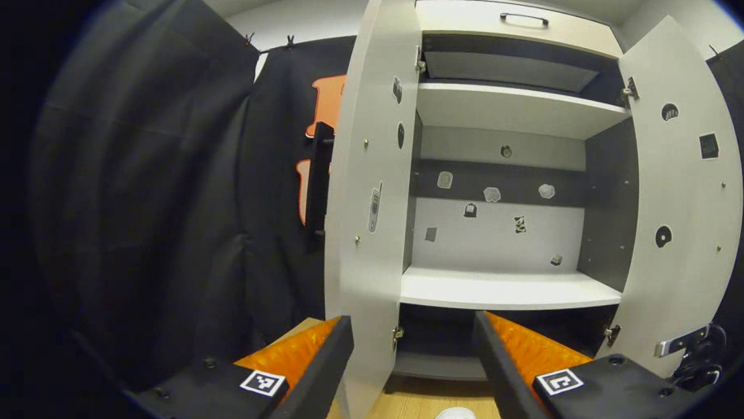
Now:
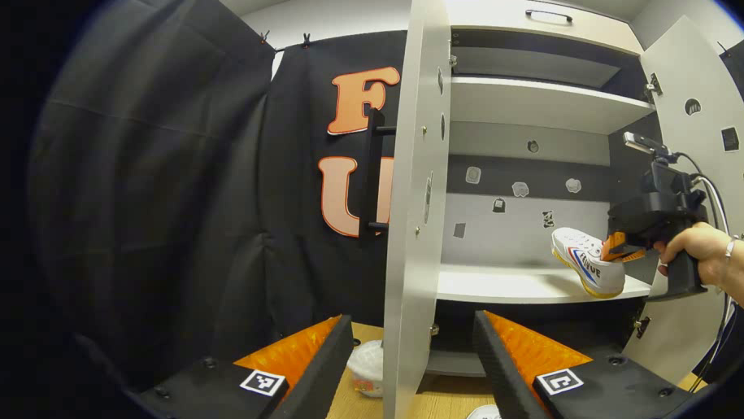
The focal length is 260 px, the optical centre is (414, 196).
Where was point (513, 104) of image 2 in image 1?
[485, 109]
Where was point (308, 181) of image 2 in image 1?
[287, 182]
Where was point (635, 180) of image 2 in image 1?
[610, 186]
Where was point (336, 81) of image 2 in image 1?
[316, 84]
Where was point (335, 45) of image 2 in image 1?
[318, 48]
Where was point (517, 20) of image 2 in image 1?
[491, 24]
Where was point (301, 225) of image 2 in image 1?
[279, 227]
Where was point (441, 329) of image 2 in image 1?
[410, 332]
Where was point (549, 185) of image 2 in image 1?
[522, 190]
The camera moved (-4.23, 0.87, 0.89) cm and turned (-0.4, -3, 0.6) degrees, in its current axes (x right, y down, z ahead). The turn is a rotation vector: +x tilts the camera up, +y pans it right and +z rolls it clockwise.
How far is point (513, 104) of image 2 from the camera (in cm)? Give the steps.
Same point in image 1: (485, 109)
Lens distortion: too large to triangulate
Depth by eye: about 57.0 cm
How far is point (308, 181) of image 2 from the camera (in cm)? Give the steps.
Same point in image 1: (287, 182)
Lens distortion: too large to triangulate
Depth by eye: about 96.0 cm
